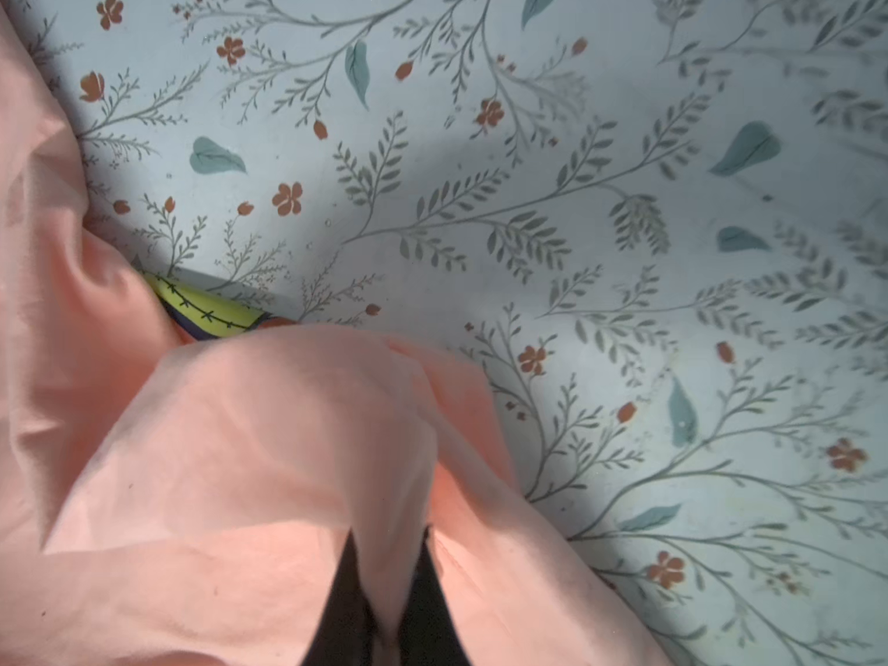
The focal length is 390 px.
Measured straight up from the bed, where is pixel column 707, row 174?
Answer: approx. 0.0 centimeters
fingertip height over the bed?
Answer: approx. 9.8 centimeters
